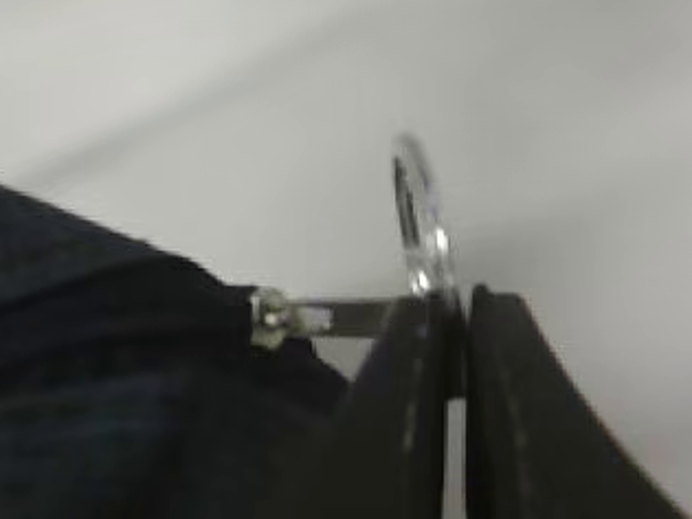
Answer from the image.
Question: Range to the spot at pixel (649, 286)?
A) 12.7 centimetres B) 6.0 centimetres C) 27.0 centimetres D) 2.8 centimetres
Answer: C

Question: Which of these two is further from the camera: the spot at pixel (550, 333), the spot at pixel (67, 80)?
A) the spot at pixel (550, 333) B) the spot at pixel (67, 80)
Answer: B

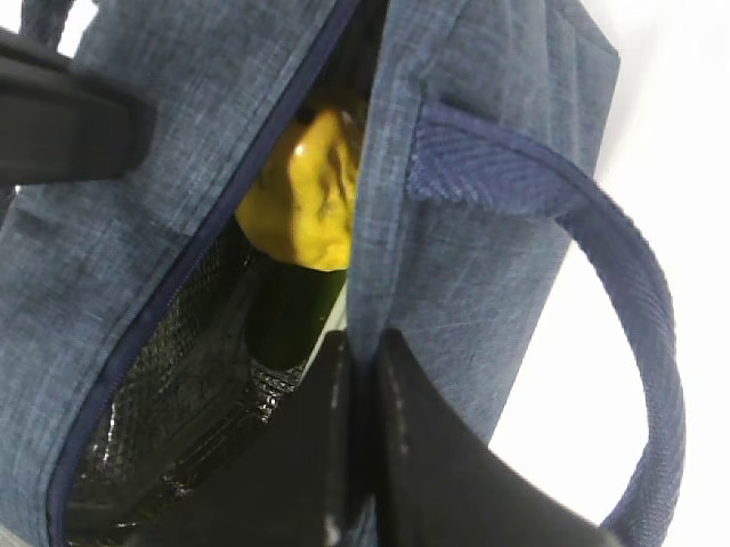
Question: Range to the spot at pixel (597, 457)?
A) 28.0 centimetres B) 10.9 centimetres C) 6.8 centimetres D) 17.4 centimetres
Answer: A

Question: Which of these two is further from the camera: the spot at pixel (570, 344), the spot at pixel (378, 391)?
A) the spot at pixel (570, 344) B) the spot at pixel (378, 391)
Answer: A

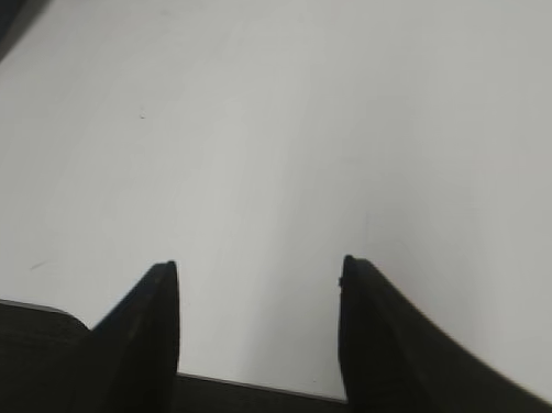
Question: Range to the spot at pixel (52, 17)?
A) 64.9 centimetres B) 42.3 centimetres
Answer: B

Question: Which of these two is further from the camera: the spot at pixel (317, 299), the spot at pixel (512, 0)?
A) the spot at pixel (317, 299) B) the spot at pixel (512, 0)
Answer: B

